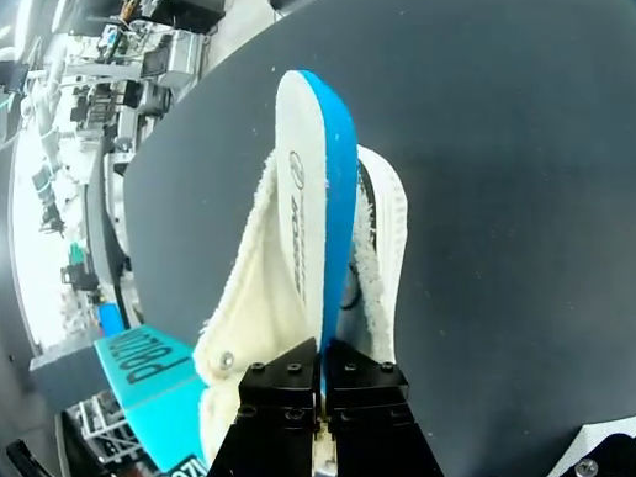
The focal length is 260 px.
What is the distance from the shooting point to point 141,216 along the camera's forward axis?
1.410 ft

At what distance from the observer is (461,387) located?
0.442 feet

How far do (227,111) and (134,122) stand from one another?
3.019 meters

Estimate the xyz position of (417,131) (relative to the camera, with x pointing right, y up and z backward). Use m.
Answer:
(0.058, 0.063, -0.136)

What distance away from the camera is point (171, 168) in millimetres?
318

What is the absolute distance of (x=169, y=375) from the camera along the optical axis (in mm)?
262

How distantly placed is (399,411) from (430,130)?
0.140m

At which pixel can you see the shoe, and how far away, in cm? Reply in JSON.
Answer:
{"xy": [238, 317], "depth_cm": 11.1}

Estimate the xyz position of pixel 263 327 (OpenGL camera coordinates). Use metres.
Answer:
(-0.025, -0.041, -0.113)

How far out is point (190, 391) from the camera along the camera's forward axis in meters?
0.251

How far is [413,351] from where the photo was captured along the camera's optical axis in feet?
0.505

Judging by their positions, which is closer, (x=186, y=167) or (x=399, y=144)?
(x=399, y=144)

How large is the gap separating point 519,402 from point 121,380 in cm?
43.2

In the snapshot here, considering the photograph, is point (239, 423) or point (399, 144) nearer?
point (239, 423)

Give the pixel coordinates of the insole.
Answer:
(312, 192)

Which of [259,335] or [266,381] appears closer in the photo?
[266,381]

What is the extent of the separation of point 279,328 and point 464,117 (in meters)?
0.149

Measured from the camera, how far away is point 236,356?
106 millimetres

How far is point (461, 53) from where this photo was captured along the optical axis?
0.356 ft
